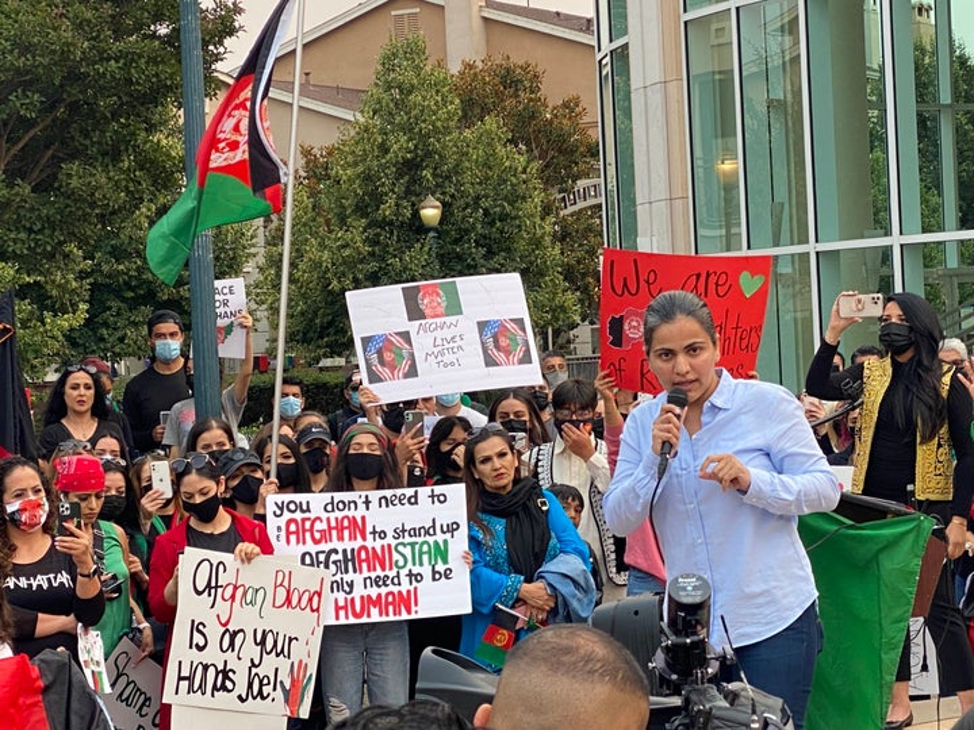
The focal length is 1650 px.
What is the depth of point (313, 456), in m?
8.78
